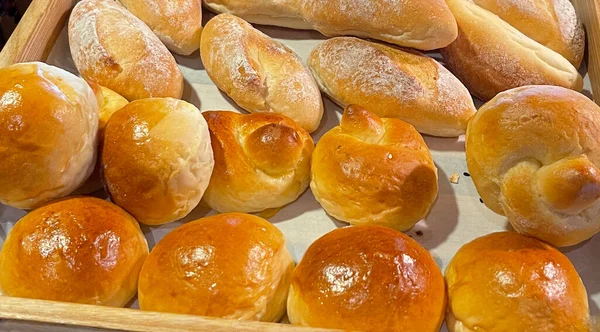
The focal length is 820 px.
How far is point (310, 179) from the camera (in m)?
0.574
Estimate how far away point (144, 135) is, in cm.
52.4
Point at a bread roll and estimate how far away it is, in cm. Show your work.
Position in the image: (392, 85)
Edge pixels: (310, 55), (472, 113)
Span in pixels = sqrt((472 - 310)^2 + (113 - 55)^2) = 172 px
Actual span: about 12.6 cm
Distance from the camera = focal length * actual span / span in pixels = 820 * 12.6 / 172 = 60.1 cm
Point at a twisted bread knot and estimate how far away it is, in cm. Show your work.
Position in the image: (256, 161)
Edge pixels: (210, 181), (311, 139)
Span in pixels = sqrt((311 - 210)^2 + (181 - 139)^2) = 109 px
Actual span: about 7.4 cm
Distance from the camera = focal length * actual span / span in pixels = 820 * 7.4 / 109 = 55.7 cm
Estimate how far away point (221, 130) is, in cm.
56.9
